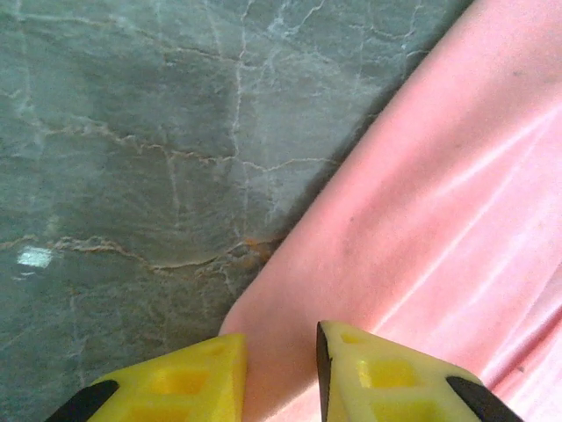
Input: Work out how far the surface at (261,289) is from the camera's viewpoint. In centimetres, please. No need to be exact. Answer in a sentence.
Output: The surface at (261,289) lies at roughly 9 cm from the camera.
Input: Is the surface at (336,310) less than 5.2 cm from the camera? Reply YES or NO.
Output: NO.
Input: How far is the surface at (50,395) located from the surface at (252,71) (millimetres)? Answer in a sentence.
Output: As the crow flies, the surface at (50,395) to the surface at (252,71) is 97 mm.
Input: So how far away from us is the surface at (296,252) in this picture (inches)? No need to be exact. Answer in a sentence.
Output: The surface at (296,252) lies at roughly 4 in from the camera.
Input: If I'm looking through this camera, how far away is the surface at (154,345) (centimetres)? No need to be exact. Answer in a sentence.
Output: The estimated depth of the surface at (154,345) from the camera is 9 cm.
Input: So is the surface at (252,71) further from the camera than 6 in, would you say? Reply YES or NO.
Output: NO.
